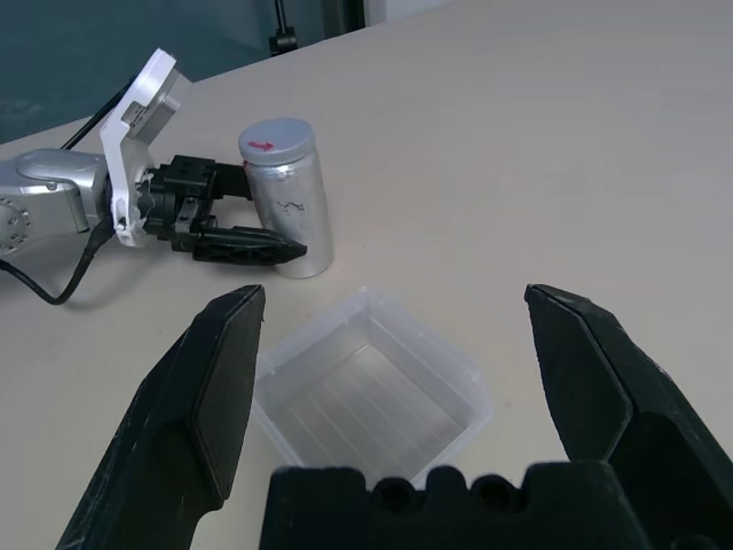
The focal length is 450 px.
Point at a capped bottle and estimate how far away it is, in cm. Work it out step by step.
Pixel: (288, 197)
Edge pixels: (271, 120), (308, 277)
Apparent size = √((308 − 271)² + (277 − 120)²) = 161 px
Actual size ≈ 12.2 cm
Depth = focal length × actual size ÷ apparent size = 450 × 12.2 ÷ 161 = 34.1 cm
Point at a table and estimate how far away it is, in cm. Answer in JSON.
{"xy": [572, 138], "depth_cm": 49.5}
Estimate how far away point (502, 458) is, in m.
0.25
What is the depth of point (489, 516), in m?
0.06
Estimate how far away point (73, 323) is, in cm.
36.7
